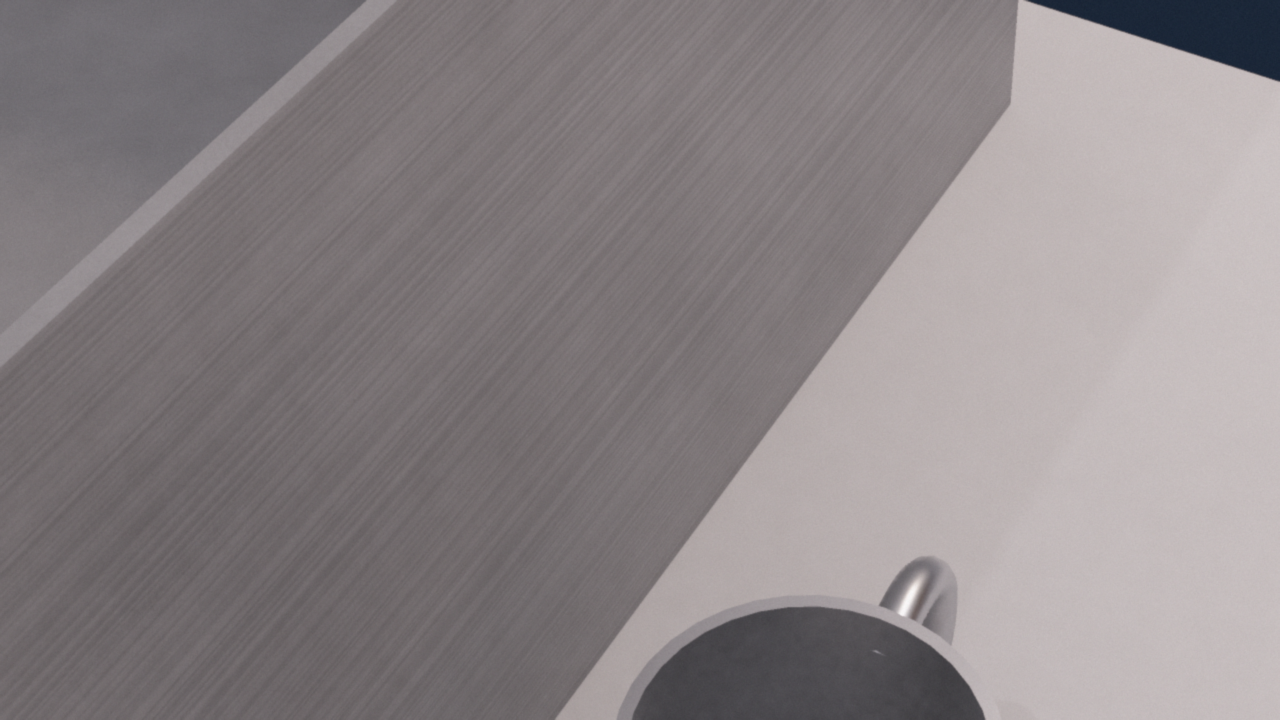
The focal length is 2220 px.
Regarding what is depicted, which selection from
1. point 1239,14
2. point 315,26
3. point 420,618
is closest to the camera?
point 420,618

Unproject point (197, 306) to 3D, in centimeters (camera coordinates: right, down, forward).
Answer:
(-7.0, -0.8, 34.9)

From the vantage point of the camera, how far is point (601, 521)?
0.52 meters

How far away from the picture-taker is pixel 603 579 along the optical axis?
53.0cm

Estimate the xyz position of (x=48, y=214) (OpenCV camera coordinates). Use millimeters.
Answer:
(-179, -44, 672)

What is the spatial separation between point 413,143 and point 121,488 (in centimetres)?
8.3

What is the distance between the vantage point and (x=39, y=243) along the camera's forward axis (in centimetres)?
66.3

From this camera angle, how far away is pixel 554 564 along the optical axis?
1.647 feet

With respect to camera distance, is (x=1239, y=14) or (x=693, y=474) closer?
(x=693, y=474)

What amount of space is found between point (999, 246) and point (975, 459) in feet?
0.28

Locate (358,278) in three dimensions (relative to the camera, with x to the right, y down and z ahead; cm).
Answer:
(-4.9, -1.4, 38.8)

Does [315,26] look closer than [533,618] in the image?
No

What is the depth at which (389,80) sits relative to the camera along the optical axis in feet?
1.23

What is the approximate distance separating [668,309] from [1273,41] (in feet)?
1.35

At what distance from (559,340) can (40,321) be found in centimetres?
16.2

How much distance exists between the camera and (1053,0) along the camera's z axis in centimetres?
87.9

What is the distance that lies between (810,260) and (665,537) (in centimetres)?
8.4

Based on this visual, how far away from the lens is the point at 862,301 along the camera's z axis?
24.69 inches

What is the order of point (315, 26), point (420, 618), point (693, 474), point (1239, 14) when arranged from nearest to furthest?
point (420, 618), point (693, 474), point (315, 26), point (1239, 14)

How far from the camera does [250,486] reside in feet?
1.25

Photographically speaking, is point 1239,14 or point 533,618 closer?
point 533,618

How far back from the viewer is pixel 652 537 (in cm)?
54.8

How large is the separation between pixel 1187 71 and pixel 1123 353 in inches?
5.06
